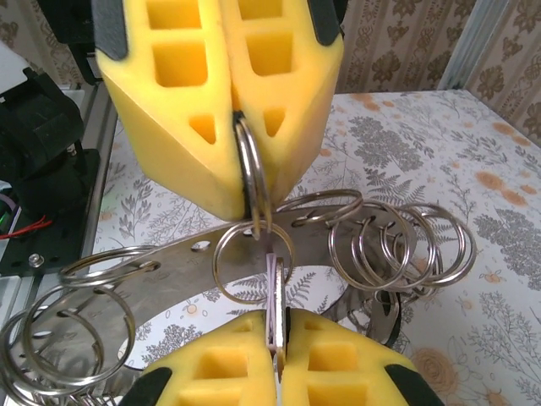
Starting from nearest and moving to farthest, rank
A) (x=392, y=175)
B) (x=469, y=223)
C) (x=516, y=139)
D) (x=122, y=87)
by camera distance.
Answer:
(x=122, y=87)
(x=469, y=223)
(x=392, y=175)
(x=516, y=139)

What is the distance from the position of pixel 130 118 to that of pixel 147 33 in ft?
0.06

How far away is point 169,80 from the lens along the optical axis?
70mm

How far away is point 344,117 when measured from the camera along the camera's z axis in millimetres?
590

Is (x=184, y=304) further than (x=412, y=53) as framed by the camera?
No

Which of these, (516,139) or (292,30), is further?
(516,139)

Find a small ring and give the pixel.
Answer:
[251, 169]

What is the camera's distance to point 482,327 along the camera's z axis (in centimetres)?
32.6

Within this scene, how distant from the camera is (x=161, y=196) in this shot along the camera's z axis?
42.1cm

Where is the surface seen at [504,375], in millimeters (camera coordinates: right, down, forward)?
(210, 156, 296)

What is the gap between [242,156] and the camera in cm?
6.2

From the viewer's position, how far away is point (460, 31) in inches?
27.63

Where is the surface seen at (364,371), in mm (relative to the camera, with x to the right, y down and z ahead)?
(17, 31, 61)

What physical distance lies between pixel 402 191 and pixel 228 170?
0.44 metres

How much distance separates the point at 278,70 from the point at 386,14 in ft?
2.29

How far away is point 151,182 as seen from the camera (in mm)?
437

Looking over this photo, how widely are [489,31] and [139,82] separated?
0.85 meters

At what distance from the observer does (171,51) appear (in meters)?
0.07
